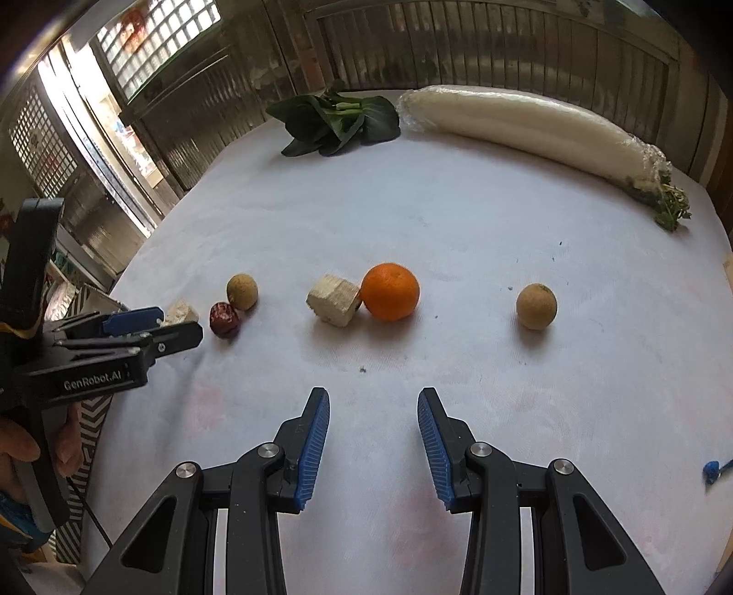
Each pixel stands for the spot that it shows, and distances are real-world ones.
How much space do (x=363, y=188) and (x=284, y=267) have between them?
0.339ft

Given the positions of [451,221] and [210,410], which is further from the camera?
[451,221]

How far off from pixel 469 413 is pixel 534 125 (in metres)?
0.27

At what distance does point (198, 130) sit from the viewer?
1.935ft

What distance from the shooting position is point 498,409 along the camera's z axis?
0.12 metres

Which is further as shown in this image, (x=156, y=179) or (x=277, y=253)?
(x=156, y=179)

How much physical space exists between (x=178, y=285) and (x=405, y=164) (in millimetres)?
249

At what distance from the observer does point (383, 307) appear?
0.14 m

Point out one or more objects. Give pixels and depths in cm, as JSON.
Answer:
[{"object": "tan fruit", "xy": [536, 306], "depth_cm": 12.7}, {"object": "pale block", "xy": [333, 300], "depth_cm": 14.9}]

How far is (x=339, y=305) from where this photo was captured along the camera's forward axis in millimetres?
149

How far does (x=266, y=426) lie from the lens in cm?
14.4

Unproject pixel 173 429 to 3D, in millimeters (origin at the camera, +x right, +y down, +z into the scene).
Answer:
(-136, 73, 153)

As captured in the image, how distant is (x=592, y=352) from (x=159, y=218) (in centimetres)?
220.5

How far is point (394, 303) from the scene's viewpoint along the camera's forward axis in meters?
0.14

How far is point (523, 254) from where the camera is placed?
0.538 feet

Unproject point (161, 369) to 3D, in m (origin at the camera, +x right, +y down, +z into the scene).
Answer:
(-0.168, 0.036, 0.182)

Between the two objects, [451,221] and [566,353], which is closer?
[566,353]

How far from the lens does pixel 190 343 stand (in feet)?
0.53
